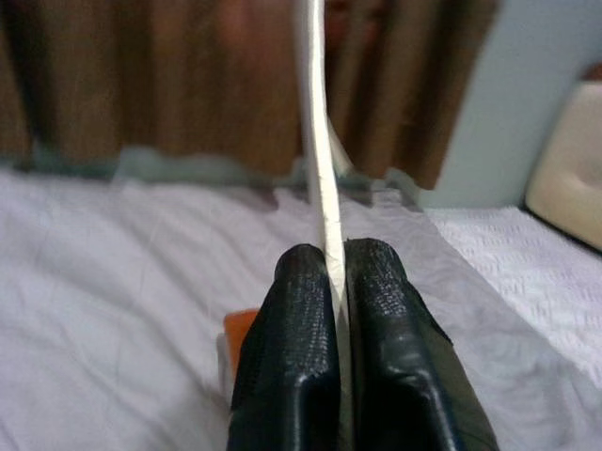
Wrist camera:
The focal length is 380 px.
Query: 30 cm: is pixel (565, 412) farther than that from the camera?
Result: Yes.
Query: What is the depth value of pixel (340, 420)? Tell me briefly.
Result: Close to 6.8 cm.
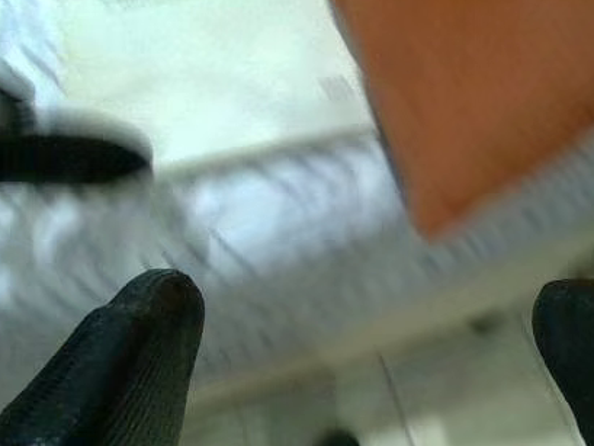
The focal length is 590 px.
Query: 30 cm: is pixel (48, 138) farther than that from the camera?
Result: No.
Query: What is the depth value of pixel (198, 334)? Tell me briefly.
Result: Close to 10.6 cm.
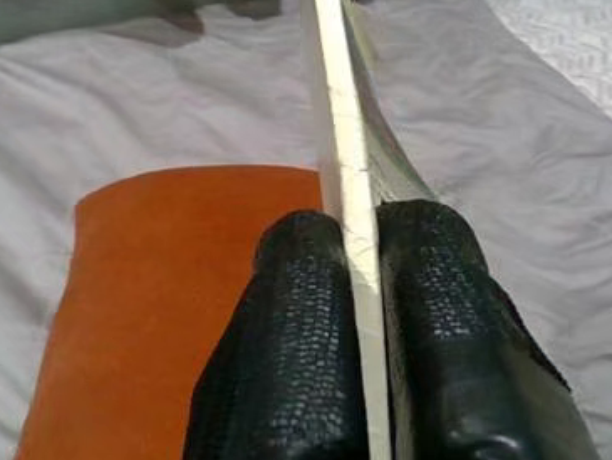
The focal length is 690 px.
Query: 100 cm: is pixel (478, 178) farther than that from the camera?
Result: No.
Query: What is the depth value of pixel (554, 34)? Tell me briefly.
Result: Close to 88.2 cm.
